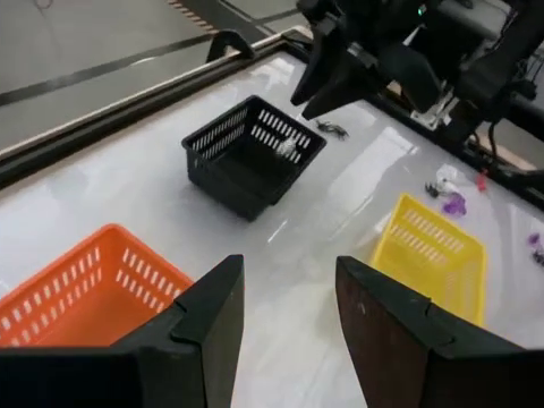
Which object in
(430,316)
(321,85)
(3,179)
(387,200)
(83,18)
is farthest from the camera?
(83,18)

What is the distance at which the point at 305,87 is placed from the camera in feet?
1.258

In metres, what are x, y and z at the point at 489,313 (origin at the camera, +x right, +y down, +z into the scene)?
(0.252, 0.127, 0.432)

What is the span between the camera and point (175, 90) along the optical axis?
1.599 feet

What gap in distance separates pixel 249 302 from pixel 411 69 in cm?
23.6

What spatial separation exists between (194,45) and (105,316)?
2616 mm

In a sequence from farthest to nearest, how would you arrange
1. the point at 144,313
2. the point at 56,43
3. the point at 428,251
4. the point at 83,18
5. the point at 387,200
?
1. the point at 83,18
2. the point at 56,43
3. the point at 387,200
4. the point at 428,251
5. the point at 144,313

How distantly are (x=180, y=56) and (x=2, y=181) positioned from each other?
2326 millimetres

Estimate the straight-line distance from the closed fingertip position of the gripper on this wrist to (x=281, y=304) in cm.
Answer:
24.1

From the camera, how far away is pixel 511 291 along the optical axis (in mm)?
473

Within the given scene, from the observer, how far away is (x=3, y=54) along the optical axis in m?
1.797

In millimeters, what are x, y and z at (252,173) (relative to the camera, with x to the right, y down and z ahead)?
(-24, -36, 438)

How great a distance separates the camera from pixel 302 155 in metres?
0.471

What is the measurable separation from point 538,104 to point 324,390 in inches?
38.06

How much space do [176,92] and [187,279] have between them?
1.029 feet

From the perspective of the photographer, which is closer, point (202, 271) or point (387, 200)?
point (202, 271)

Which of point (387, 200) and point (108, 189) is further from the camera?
point (387, 200)

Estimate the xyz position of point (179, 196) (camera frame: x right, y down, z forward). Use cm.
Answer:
(-9.7, -0.8, 38.1)

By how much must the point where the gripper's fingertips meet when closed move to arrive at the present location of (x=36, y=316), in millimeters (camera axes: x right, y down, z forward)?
(-160, 54, 122)

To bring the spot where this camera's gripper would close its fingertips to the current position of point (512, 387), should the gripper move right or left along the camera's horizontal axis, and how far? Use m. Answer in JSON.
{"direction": "right", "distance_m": 0.022}

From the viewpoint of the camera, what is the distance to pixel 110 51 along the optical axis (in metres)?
2.150

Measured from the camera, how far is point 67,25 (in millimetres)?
2163

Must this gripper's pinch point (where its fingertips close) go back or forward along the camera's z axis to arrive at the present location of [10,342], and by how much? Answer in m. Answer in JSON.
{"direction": "forward", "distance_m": 0.109}

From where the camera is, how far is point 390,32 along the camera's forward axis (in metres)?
0.331

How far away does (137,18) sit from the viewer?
2.523 meters

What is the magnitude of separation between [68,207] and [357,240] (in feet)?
1.009
